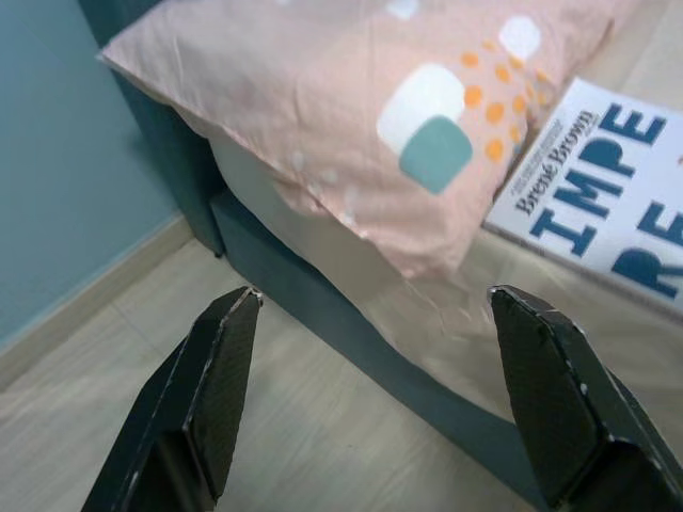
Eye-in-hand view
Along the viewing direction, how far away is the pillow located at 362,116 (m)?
0.304 m
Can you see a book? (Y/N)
Y
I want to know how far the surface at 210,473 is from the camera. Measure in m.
0.074 m
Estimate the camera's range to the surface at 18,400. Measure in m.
0.697 m
